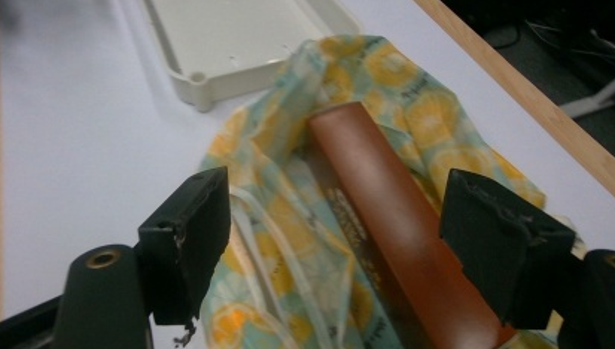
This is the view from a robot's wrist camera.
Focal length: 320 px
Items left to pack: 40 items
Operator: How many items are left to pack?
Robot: There are 40 items left to pack.
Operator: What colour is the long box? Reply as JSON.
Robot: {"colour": "brown"}
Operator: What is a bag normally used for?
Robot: Carrying or storing things
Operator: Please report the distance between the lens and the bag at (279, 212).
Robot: 23.4 centimetres
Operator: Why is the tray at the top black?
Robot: The tray at the top is not black; it is off-white.
